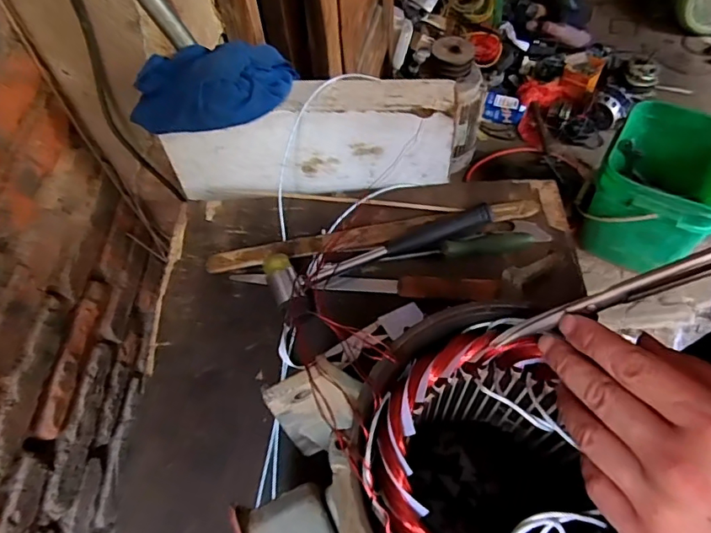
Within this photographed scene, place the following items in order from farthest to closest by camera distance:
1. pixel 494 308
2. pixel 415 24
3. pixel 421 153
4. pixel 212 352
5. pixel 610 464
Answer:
pixel 415 24, pixel 421 153, pixel 212 352, pixel 494 308, pixel 610 464

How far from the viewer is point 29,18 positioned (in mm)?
598

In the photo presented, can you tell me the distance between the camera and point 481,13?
1.647m

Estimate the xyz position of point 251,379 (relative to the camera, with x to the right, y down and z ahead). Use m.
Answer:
(-0.108, 0.118, 0.521)

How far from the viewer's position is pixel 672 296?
4.433 feet

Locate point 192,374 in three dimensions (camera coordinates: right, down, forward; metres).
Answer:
(-0.169, 0.112, 0.520)

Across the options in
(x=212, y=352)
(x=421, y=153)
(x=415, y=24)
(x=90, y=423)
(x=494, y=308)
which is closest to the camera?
(x=494, y=308)

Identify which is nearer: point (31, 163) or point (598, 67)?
point (31, 163)

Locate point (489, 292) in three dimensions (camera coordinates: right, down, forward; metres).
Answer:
(0.145, 0.028, 0.542)

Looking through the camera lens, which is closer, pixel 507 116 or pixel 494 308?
pixel 494 308

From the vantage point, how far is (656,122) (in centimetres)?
126.8

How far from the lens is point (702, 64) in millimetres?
1718

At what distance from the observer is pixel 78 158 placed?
0.708 meters

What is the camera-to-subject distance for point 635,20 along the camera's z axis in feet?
5.894

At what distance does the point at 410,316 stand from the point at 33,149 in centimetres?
50.6

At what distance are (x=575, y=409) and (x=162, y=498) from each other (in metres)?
0.382

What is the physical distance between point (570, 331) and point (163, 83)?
501 millimetres

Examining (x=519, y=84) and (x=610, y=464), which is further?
(x=519, y=84)

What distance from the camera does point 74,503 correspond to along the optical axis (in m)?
0.670

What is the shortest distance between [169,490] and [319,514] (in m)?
0.228

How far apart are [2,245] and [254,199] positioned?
0.289 m

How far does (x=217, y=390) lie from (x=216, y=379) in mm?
11

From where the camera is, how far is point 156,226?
94.8 centimetres
